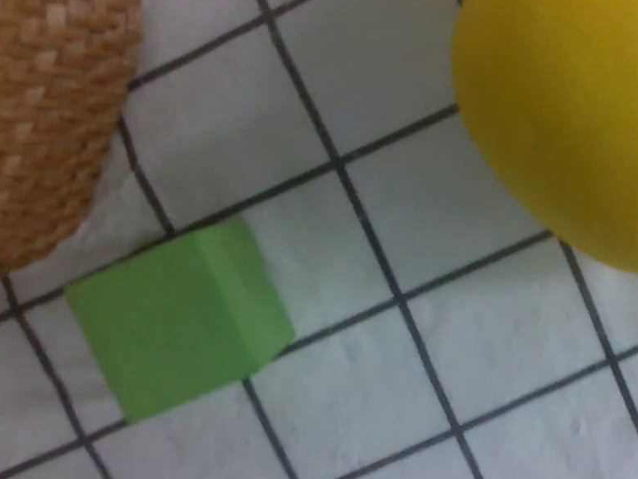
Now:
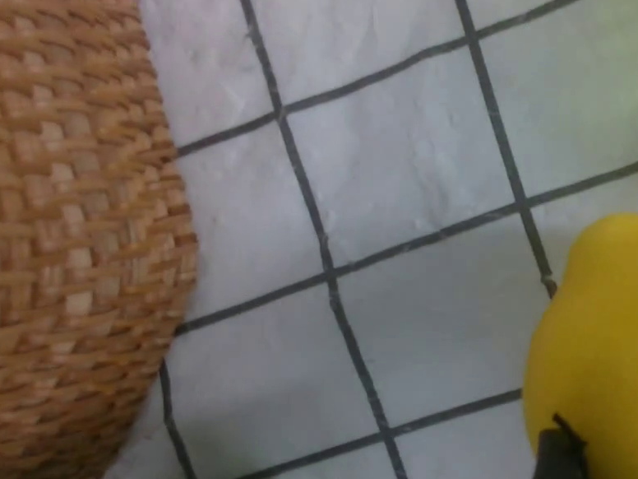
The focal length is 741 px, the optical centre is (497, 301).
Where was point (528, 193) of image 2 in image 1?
out of view
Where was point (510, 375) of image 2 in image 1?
[438, 94]
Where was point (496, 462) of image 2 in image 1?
[437, 175]
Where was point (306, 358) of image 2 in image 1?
[255, 99]
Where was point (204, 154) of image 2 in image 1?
out of view
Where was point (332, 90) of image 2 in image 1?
out of view
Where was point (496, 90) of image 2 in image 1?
out of view
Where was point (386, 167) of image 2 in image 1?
out of view
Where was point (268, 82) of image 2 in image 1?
out of view
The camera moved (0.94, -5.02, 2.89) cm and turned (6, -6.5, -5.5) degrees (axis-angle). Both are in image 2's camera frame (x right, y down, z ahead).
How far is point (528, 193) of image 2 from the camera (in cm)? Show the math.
Match in image 1: out of view, so can't triangulate
Estimated depth ≈ 16.8 cm
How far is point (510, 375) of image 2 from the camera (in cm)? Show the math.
Match in image 1: (438, 94)
Lens distortion: small
Corrected for the turn = (438, 94) rotated by (-6, 6.5, 5.5) degrees = (538, 175)
Parallax in y = 175 − 375 = -200 px
Pixels from centre = 175 − 301 = -126 px
Depth = (focal length × move down − pixels from centre × move ahead) ÷ parallax = (741 × (-5.02) − (-126) × 2.89) ÷ (-200) = (-3719.82 − (-364.14)) ÷ (-200) = -3355.68 ÷ (-200) = 16.8 cm
